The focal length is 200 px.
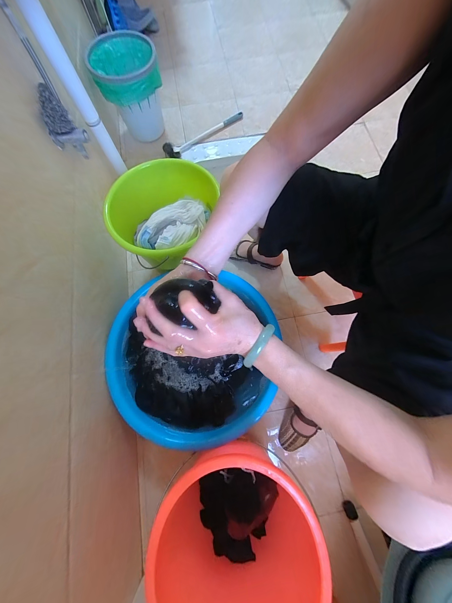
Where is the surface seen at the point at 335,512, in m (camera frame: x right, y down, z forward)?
(0.323, 0.622, 0.597)

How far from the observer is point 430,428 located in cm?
19.8

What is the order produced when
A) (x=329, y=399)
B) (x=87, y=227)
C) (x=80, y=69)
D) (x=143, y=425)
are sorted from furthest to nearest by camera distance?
(x=80, y=69)
(x=87, y=227)
(x=143, y=425)
(x=329, y=399)

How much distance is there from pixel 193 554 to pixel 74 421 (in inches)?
16.80

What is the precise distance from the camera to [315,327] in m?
0.760

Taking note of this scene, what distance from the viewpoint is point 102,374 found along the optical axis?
55.6cm

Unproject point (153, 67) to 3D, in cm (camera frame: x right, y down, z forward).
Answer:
(-27.3, -88.0, 76.1)

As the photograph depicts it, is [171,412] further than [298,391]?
Yes

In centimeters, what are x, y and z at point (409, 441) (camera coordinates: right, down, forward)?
(17.3, 13.2, 19.2)

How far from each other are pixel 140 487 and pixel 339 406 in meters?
0.703

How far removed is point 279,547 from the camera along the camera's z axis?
50.4cm

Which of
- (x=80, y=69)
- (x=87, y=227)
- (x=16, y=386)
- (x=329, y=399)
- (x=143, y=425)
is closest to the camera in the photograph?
(x=329, y=399)

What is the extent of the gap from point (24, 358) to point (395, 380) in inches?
24.16

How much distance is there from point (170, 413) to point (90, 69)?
1202 mm

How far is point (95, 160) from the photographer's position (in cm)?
70.6

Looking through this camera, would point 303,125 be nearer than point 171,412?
Yes

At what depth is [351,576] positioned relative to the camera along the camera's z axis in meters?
0.550

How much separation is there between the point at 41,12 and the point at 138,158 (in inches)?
22.36

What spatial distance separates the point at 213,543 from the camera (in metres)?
0.518

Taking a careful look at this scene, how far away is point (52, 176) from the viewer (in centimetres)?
50.9

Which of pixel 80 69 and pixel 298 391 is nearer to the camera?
pixel 298 391

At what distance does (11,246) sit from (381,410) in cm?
61.9

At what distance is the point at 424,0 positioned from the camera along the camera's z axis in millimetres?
147
